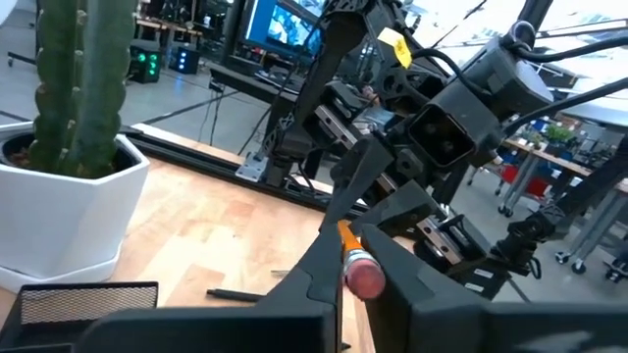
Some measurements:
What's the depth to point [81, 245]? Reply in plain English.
Point [81, 245] has a depth from the camera of 30.8 cm.

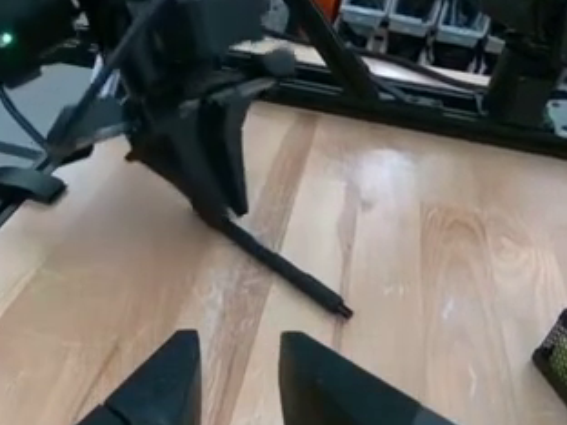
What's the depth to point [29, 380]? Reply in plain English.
Point [29, 380] has a depth from the camera of 27.7 cm.

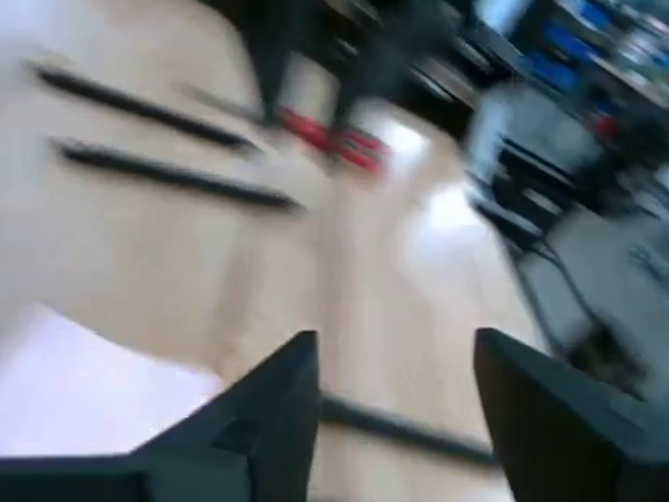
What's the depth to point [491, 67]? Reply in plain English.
Point [491, 67] has a depth from the camera of 24.5 cm.

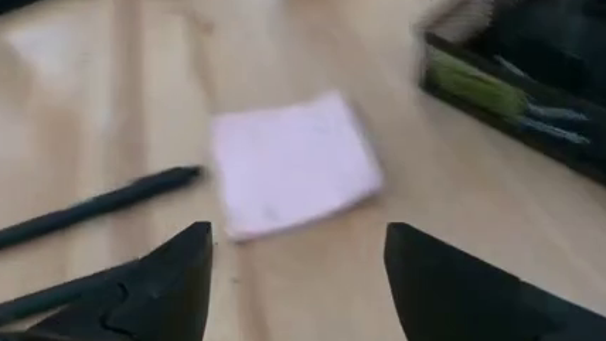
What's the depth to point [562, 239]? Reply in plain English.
Point [562, 239] has a depth from the camera of 19.0 cm.

